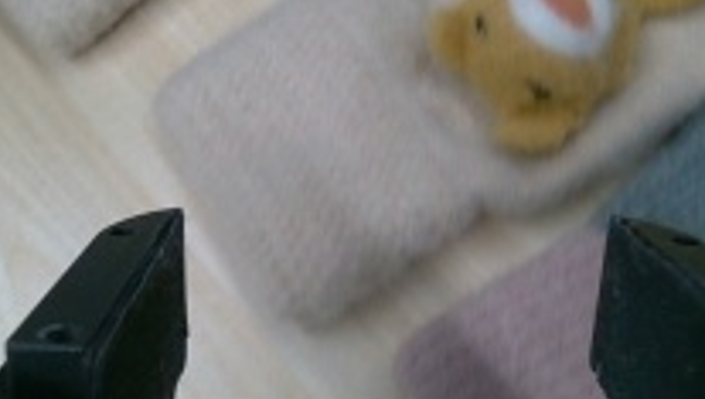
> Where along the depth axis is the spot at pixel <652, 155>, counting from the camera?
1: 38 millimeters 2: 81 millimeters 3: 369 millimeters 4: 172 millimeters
4
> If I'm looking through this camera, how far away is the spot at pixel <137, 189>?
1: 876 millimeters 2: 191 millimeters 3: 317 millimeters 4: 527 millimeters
2
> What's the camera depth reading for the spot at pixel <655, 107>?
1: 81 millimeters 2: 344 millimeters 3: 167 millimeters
3
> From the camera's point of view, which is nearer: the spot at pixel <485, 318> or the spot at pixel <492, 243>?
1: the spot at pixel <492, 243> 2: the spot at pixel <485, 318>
2
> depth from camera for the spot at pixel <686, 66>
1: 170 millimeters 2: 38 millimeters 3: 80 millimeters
1
